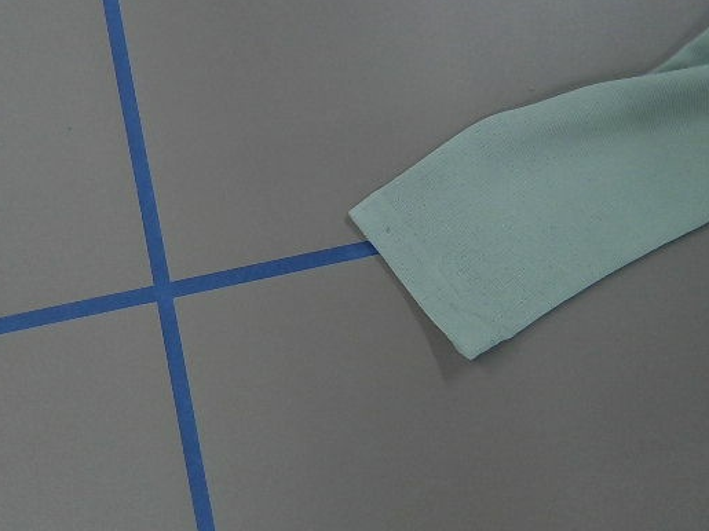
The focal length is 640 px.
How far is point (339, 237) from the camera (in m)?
0.404
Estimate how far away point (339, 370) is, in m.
0.391
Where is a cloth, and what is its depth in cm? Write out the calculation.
Pixel: (558, 189)
Opposite edges: (552, 99), (642, 254)
Apparent size = √((642 - 552)² + (254 - 99)²) = 179 px
Real size ≈ 11.4 cm
Distance from the camera = focal length × real size / apparent size = 640 × 11.4 / 179 = 40.8 cm
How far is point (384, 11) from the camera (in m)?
0.426
